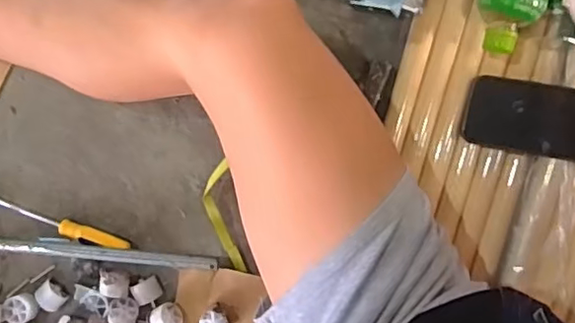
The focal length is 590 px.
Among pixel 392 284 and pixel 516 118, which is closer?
pixel 392 284

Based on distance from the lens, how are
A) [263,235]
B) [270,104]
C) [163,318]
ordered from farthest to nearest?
[163,318]
[263,235]
[270,104]

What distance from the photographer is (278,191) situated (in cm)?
54.7

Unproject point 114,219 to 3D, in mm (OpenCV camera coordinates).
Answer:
(-209, 70, 691)

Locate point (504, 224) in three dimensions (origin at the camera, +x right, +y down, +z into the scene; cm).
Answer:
(23.5, 7.0, 67.5)

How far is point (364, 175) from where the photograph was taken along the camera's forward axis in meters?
0.525

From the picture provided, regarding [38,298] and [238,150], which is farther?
[38,298]

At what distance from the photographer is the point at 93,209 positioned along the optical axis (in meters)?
0.690

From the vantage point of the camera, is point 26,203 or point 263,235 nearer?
point 263,235

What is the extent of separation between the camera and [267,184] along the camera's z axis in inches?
21.62

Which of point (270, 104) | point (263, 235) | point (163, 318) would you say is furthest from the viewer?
point (163, 318)

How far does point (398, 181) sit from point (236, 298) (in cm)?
25.9

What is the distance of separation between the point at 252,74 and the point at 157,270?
303mm

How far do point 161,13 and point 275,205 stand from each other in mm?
205

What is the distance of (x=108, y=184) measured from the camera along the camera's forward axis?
690 millimetres

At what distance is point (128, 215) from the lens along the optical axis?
2.268 feet

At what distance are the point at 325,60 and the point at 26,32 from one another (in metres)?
0.315

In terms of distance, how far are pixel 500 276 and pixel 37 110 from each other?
0.562m

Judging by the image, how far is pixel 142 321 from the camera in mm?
684

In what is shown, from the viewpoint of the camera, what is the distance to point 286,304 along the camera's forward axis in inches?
22.03

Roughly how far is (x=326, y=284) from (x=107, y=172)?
0.312m

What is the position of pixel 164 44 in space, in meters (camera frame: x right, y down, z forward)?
(-0.114, -0.106, 0.539)

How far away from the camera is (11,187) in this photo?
0.682 metres
